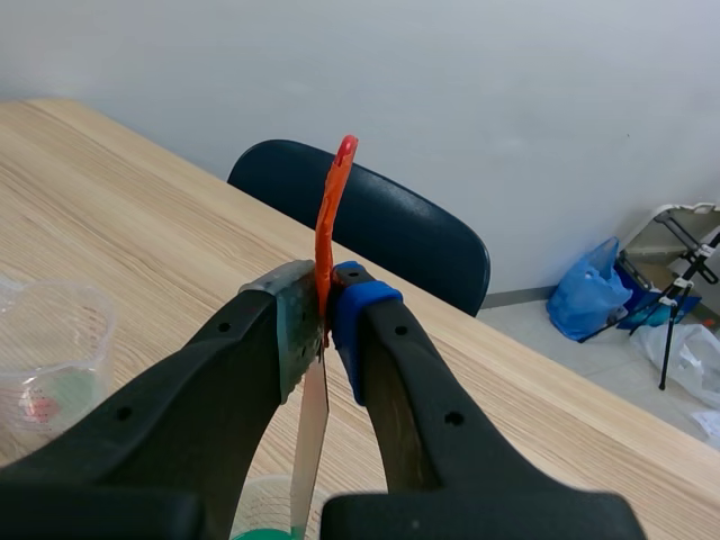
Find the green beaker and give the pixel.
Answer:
[264, 519]

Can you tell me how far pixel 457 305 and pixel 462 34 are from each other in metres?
0.706

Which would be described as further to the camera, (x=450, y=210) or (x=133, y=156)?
(x=450, y=210)

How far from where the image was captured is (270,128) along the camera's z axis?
965 millimetres

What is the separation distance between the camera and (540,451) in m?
0.440

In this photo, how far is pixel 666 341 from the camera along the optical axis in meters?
1.914

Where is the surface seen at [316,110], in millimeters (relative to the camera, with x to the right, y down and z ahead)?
(-112, -349, 982)

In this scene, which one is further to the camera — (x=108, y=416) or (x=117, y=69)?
(x=117, y=69)

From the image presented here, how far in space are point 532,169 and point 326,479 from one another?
1268 mm

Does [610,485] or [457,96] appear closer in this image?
[610,485]

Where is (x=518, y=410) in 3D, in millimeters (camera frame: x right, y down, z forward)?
(164, 156, 477)

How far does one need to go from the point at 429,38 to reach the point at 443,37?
39 millimetres

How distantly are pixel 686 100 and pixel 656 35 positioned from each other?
14.12 inches

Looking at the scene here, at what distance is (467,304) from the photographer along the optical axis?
1.970ft

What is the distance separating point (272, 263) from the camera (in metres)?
0.564

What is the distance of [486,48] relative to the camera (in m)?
1.042

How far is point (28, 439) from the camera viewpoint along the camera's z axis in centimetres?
32.4

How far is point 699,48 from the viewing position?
4.316 feet
